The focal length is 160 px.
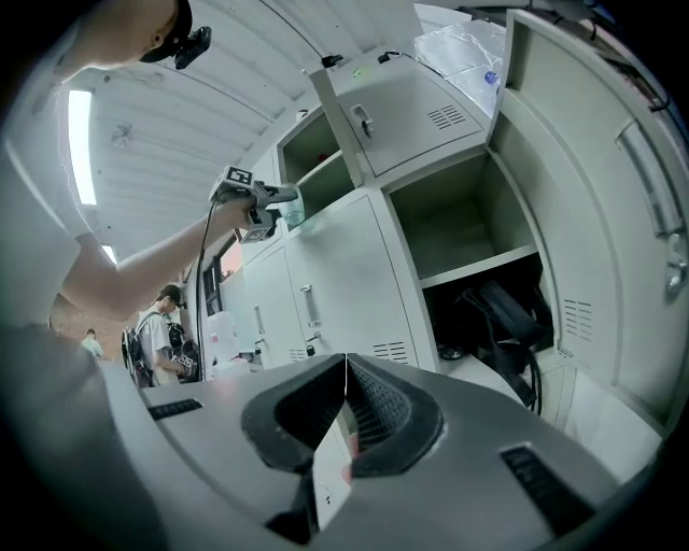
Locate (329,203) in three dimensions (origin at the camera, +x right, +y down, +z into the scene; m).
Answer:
(-0.063, -0.308, 0.677)

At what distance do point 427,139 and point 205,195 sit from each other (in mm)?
2541

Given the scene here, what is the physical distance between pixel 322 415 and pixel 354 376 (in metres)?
0.031

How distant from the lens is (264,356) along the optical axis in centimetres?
54.7

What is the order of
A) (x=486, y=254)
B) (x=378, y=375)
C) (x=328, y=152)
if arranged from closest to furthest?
(x=378, y=375)
(x=486, y=254)
(x=328, y=152)

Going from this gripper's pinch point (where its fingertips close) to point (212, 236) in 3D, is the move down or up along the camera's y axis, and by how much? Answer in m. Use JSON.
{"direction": "up", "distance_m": 0.123}

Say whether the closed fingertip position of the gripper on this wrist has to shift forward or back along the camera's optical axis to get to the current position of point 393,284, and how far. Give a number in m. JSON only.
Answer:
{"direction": "forward", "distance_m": 0.198}

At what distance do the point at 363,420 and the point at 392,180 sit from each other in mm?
372

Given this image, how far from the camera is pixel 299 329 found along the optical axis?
0.439 metres

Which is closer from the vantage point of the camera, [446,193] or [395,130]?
[395,130]

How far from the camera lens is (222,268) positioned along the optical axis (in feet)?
8.643

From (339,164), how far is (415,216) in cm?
33.3

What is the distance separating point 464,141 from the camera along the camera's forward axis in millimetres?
222

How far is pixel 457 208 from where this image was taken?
54.7 cm

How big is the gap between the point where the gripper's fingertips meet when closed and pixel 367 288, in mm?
233

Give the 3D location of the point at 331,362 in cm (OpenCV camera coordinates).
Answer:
(-0.8, 5.4, 9.3)

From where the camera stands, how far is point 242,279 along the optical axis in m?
2.080

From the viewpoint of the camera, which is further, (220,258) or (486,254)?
(220,258)

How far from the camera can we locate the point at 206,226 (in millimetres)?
233

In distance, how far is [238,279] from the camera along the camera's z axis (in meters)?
2.150

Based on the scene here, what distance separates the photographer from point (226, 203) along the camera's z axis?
265mm

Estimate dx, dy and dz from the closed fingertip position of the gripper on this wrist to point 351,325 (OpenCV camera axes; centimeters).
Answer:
(2.2, 6.0, 24.4)

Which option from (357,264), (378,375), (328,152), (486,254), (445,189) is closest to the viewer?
(378,375)

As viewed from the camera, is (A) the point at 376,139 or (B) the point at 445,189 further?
(B) the point at 445,189

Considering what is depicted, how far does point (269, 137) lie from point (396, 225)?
1.722m

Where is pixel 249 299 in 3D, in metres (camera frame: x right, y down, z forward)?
(-0.378, 0.100, 0.590)

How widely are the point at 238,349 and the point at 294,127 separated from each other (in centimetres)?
172.9
